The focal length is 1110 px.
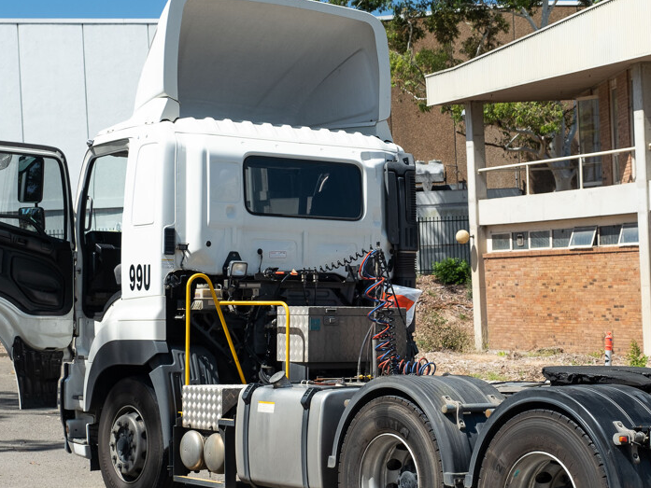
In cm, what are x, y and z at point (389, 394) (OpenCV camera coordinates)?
(42, 98, 717)

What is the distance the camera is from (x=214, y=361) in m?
9.15

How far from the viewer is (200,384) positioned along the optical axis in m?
8.94

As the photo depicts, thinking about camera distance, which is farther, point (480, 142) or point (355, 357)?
point (480, 142)

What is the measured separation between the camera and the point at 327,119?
428 inches

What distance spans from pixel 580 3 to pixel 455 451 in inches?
1356

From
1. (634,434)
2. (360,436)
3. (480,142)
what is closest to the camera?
(634,434)

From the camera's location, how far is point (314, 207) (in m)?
9.54

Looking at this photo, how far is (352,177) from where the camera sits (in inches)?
384

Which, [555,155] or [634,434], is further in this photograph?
[555,155]

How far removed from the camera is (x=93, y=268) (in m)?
10.4

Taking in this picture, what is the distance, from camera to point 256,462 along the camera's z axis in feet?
26.8

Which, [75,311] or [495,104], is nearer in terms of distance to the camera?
[75,311]

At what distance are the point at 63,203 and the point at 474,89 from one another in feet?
61.7

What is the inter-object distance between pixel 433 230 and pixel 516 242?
8469 mm

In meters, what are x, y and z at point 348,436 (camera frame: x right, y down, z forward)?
(0.16, 1.29, 7.39)

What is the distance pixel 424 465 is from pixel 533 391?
98cm

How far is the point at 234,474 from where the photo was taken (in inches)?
332

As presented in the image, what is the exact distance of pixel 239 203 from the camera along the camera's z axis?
9151mm

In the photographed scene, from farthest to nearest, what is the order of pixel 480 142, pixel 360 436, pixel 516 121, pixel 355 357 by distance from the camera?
pixel 516 121 → pixel 480 142 → pixel 355 357 → pixel 360 436

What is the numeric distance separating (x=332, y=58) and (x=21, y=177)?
3.13m

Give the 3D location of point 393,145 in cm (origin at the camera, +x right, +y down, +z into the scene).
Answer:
(63, -91, 1027)

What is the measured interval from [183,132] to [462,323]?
22851 mm
